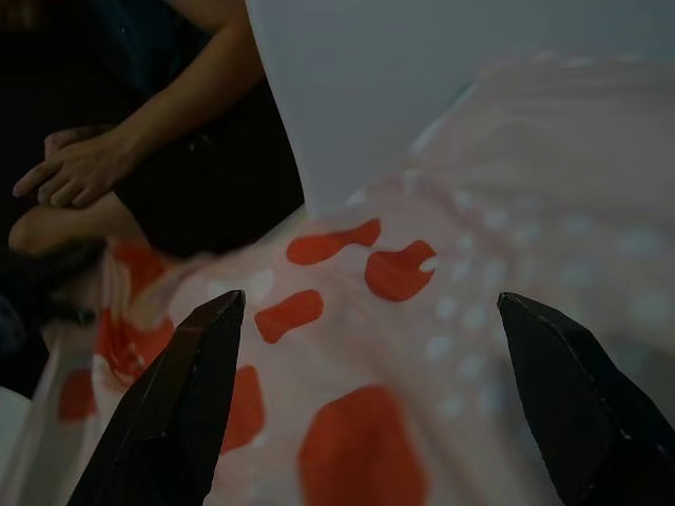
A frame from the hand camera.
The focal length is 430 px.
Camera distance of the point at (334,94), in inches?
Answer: About 14.0 in.
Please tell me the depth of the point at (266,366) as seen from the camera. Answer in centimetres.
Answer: About 17.2 cm.
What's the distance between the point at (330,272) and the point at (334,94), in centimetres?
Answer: About 21.0 cm.
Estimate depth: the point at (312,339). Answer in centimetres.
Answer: About 17.1 cm.
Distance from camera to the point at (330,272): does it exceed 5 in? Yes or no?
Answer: Yes.
